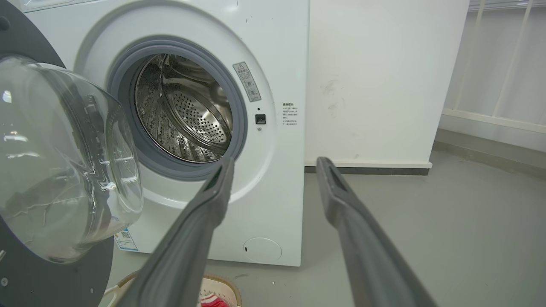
The depth of the point at (471, 265) is 62.1 cm.
Depth-wise, the point at (239, 245) exceeds the point at (271, 160) by 13.9 cm.
In this image, the depth of the point at (212, 118) is roughly 87.9 cm.
The point at (480, 73) is more remote from the camera than the point at (469, 205) by 32.3 cm.
From the lens, the point at (413, 144) is about 101.7 cm away.
